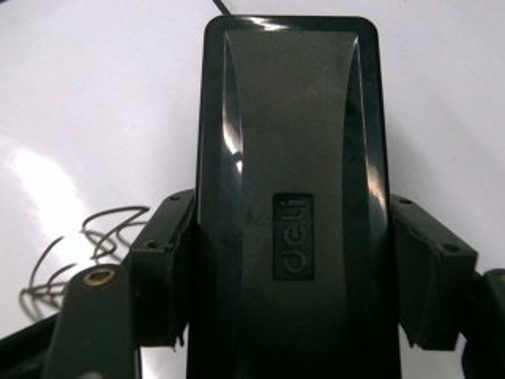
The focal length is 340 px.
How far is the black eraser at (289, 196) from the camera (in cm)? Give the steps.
Actual size ≈ 4.2 cm
Opposite edges: (196, 197), (387, 196)
Size in the image = √((387 - 196)² + (197 - 196)²) = 191 px
Distance = focal length × actual size / size in the image = 340 × 4.2 / 191 = 7.5 cm
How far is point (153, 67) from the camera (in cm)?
15.4
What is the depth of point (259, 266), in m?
0.073
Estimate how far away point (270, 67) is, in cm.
8.2
